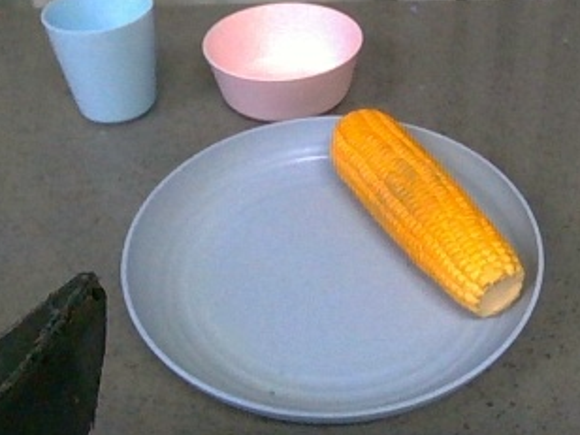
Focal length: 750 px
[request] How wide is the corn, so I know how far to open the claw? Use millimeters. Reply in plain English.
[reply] About 47 mm.
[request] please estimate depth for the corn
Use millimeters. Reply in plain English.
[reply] Around 418 mm.
